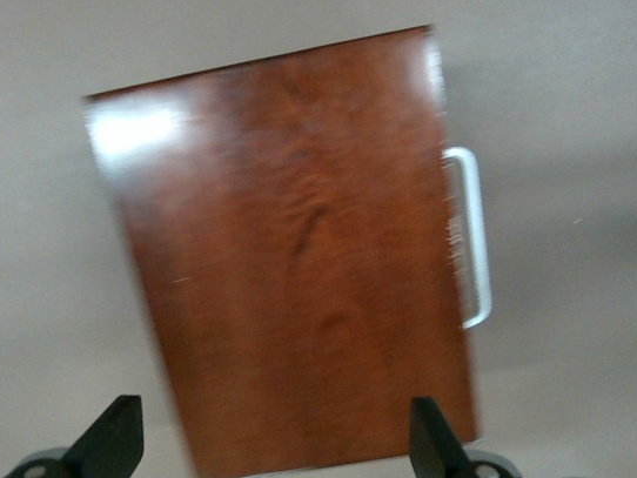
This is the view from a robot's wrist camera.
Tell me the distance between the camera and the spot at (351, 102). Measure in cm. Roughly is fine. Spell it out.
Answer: Thirty-three centimetres
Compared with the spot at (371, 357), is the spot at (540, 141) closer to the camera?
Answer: No
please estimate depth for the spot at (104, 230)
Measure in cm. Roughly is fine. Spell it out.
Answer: Fifty-seven centimetres
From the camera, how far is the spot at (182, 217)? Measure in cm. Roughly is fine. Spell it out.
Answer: Thirty-five centimetres
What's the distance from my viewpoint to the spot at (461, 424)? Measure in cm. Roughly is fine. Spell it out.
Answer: Thirty-nine centimetres
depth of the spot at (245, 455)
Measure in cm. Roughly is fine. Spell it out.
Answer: Forty centimetres
